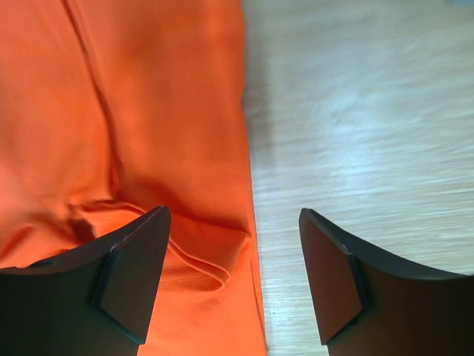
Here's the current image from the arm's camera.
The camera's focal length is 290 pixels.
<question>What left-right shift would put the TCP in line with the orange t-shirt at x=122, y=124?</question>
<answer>Just about 6.8 centimetres left.</answer>
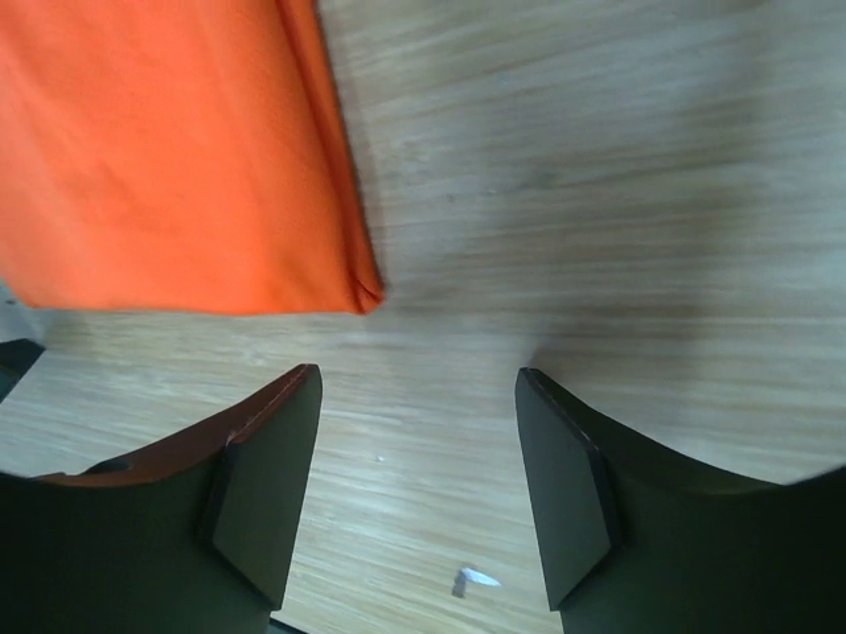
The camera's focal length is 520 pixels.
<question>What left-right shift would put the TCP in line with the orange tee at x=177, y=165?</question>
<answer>Just about 7.3 centimetres left.</answer>
